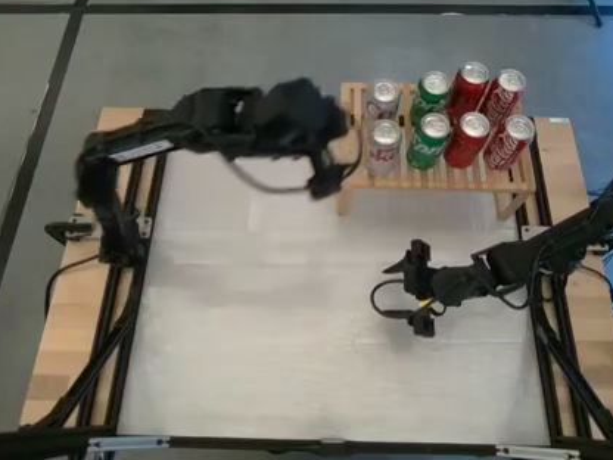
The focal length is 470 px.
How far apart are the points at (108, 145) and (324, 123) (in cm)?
29.0
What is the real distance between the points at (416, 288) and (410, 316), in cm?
8.1
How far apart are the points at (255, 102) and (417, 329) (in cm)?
50.9
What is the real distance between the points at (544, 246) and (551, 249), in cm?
1.2
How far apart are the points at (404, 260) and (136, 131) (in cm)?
55.0
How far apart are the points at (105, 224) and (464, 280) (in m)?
0.627
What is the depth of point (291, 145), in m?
0.640
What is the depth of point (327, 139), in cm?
64.4
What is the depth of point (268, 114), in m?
0.568
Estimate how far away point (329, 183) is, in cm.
66.4
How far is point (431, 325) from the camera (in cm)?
86.3
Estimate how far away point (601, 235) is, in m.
0.807
